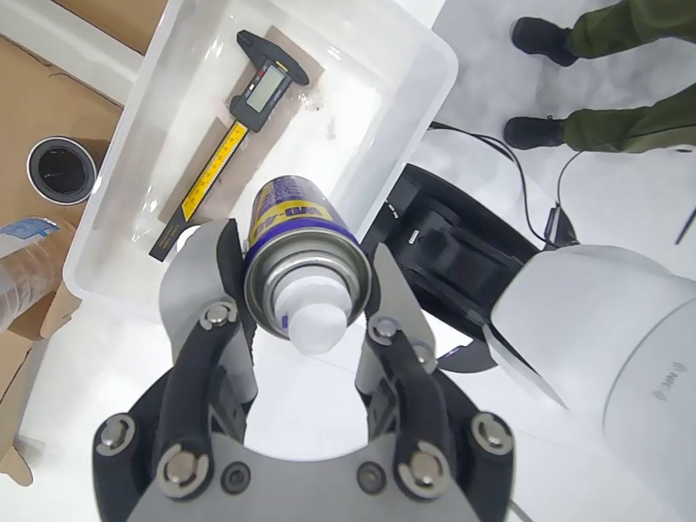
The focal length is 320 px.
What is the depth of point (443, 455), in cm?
6.2
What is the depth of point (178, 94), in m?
0.291
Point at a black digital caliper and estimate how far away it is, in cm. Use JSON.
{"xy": [257, 94], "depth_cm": 28.8}
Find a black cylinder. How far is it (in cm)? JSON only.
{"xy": [60, 171], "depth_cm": 23.6}
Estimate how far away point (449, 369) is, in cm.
98.5
